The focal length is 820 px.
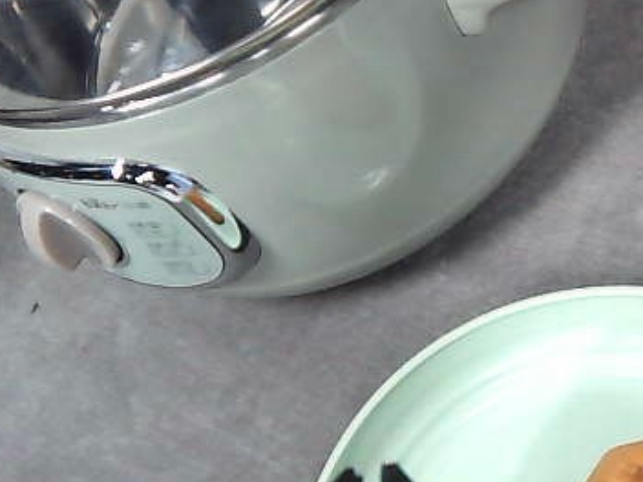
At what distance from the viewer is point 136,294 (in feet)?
1.27

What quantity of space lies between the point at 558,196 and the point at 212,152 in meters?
0.15

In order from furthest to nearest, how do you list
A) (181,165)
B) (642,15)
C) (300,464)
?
(642,15) → (300,464) → (181,165)

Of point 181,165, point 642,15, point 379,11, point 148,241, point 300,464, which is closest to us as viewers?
point 379,11

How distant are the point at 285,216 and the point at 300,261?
2.7cm

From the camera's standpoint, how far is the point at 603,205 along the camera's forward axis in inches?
12.40

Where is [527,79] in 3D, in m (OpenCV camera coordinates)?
(0.070, -0.055, 0.284)

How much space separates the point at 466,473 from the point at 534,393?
3.7cm

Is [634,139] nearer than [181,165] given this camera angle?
No

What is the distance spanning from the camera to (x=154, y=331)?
1.222 feet

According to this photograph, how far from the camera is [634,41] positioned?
1.136 ft

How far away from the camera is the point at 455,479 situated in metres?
0.28

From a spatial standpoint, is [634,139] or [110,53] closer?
[634,139]

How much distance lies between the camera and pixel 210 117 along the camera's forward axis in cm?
24.1

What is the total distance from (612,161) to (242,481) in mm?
192

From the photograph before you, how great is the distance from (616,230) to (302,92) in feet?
0.46

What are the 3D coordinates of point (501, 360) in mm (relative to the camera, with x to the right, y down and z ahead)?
(63, 42, 285)

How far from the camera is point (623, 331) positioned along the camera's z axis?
27.2 cm

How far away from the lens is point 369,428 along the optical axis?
0.28m

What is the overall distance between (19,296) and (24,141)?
17.2cm

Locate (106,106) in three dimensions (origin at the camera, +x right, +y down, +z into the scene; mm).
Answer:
(-61, -38, 245)

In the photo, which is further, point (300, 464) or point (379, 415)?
point (300, 464)

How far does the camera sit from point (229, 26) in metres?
0.41
